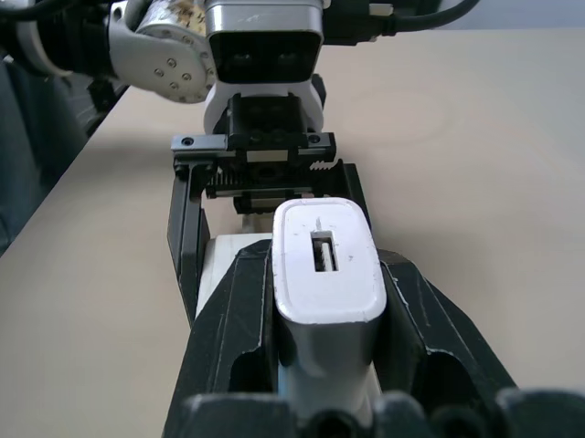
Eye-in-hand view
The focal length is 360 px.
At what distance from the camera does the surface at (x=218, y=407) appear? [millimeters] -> Estimated at 50 millimeters.
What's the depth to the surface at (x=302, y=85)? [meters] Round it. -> The surface at (x=302, y=85) sits about 0.17 meters away.
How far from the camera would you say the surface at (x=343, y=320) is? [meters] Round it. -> The depth is 0.07 meters.
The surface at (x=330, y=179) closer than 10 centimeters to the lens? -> no
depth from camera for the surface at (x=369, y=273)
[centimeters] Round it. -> 7 centimeters from the camera.
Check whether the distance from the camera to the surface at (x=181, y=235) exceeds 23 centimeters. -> no
